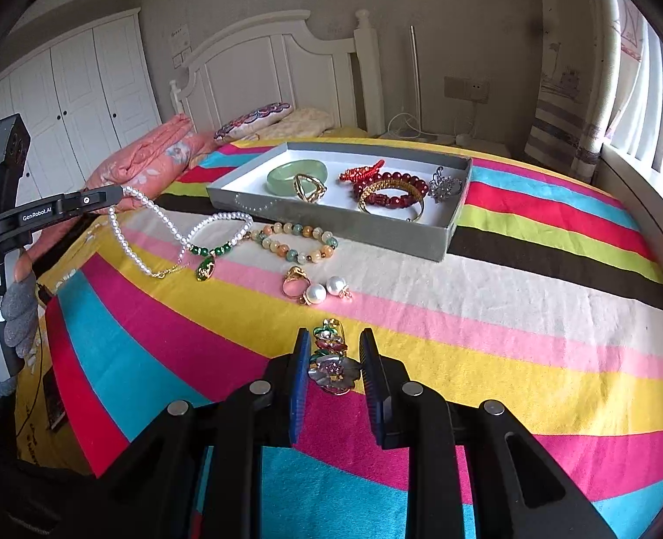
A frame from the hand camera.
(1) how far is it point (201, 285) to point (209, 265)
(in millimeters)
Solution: 23 mm.
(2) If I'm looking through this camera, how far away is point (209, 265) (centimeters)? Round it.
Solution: 23 cm.
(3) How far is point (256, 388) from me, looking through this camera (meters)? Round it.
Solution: 0.07 m.
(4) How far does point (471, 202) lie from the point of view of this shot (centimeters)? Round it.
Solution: 26 cm.
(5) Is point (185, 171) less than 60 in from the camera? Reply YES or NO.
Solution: YES.
